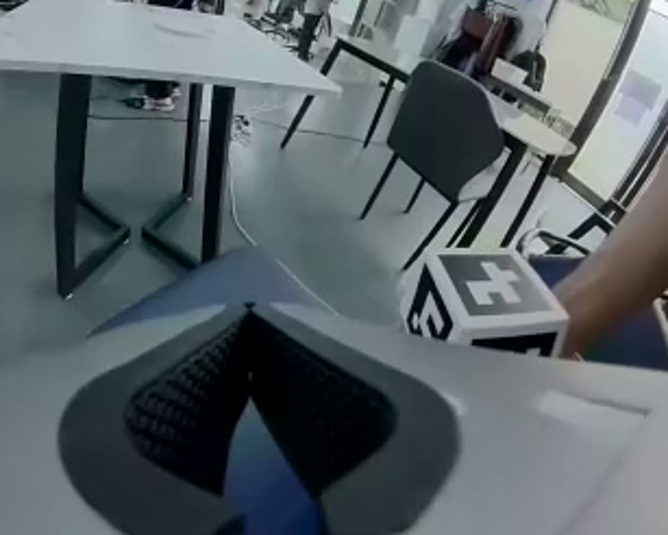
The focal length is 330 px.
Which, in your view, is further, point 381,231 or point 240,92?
point 240,92

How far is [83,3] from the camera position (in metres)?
0.53

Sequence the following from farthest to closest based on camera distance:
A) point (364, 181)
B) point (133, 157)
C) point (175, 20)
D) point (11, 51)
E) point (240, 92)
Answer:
1. point (240, 92)
2. point (364, 181)
3. point (133, 157)
4. point (175, 20)
5. point (11, 51)

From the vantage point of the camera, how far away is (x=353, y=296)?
4.360ft

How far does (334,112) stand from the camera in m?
2.63

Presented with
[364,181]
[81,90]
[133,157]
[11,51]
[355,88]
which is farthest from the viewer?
[355,88]

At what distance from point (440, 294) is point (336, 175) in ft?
5.88

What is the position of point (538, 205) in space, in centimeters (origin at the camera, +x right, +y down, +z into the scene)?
(181.8, -43.1, 279.7)

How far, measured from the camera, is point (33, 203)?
90.9cm

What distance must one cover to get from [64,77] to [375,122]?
2061 mm

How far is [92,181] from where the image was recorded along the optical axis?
3.599 feet

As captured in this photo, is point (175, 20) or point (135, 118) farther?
point (135, 118)

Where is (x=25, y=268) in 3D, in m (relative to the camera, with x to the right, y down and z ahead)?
(-0.944, 0.084, 0.779)

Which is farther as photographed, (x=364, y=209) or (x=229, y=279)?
(x=364, y=209)

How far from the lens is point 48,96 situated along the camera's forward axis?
1.29 meters

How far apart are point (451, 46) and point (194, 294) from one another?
4.06m

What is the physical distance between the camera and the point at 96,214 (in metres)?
0.99

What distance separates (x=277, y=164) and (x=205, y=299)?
1342 millimetres

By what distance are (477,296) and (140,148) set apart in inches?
65.32

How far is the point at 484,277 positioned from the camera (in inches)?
7.46

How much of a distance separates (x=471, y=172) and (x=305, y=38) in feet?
13.50

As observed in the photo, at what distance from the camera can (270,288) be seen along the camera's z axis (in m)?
0.63

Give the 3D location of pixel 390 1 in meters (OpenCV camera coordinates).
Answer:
(1.022, -3.626, 3.676)
